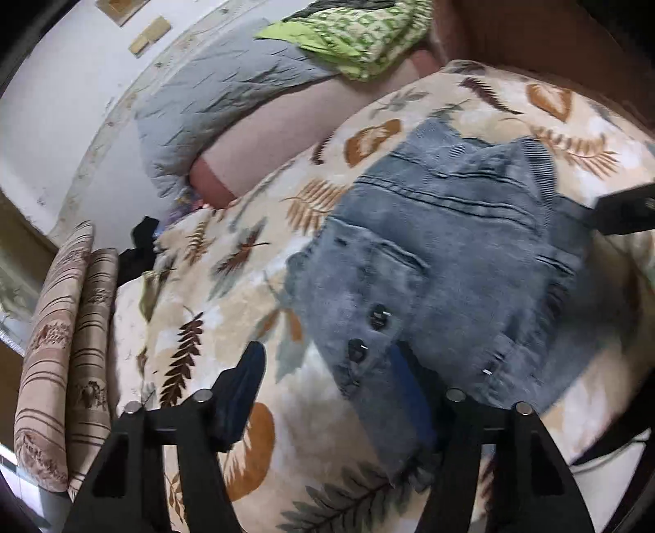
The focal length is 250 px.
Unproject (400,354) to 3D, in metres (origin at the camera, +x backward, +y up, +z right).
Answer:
(-0.096, -0.029, 0.030)

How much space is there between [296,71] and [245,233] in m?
0.426

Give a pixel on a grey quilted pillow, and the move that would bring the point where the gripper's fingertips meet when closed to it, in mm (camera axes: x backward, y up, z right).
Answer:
(212, 98), offset (-325, 485, -282)

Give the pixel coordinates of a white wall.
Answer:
(60, 83)

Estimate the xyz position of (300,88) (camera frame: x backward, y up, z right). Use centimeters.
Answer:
(-48.8, 47.5, -6.5)

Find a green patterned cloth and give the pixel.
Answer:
(360, 36)

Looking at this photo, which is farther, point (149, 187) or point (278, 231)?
point (149, 187)

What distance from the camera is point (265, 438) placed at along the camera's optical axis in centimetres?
19.7

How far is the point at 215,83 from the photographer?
443 mm

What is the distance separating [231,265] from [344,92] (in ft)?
1.620

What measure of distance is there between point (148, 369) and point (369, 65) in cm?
79.1

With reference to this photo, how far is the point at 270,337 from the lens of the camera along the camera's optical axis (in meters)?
0.262

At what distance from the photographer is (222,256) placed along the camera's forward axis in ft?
1.441

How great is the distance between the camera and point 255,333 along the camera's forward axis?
0.907 feet

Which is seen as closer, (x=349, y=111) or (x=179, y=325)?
(x=179, y=325)

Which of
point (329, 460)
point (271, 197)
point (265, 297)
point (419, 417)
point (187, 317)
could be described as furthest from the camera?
point (271, 197)

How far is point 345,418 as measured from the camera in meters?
0.175

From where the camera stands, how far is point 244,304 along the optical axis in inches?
12.48

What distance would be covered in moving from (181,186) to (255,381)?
705mm

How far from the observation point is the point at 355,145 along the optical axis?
0.418 m
